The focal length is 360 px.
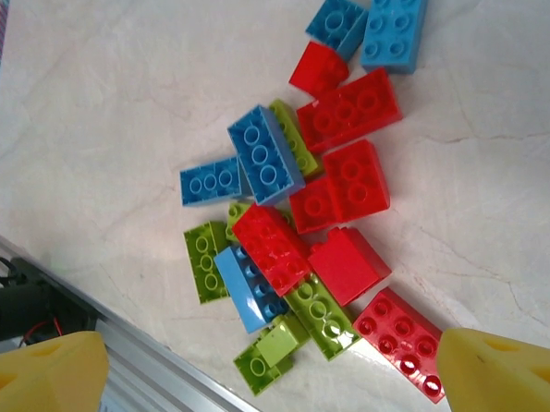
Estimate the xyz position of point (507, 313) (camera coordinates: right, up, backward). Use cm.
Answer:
(13.4, -6.2, -21.0)

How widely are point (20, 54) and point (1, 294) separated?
0.350 metres

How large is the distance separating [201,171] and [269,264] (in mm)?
108

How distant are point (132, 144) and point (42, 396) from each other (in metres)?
0.349

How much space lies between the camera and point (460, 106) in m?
0.227

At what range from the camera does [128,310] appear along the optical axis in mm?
376

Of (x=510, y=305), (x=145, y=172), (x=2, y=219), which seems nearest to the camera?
(x=510, y=305)

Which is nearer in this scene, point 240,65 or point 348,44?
point 348,44

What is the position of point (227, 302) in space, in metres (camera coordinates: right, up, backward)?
(-0.041, -0.083, -0.311)

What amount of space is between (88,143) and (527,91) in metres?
0.425

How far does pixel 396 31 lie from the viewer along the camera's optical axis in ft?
0.754

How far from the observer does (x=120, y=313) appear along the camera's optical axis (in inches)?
15.05

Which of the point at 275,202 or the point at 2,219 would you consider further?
the point at 2,219

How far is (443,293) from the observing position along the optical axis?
227mm

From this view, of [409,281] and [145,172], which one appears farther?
[145,172]

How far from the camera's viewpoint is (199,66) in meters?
0.339

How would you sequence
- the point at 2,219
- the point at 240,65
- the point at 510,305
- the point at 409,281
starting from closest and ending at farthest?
1. the point at 510,305
2. the point at 409,281
3. the point at 240,65
4. the point at 2,219

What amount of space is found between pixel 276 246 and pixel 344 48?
0.141m

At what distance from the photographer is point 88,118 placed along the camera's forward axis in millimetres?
427

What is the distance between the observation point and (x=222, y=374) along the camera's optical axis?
0.310 m

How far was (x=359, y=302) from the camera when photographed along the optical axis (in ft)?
0.833

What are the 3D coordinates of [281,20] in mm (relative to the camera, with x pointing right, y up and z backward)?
(5, 150, -296)

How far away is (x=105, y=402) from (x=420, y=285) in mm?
361
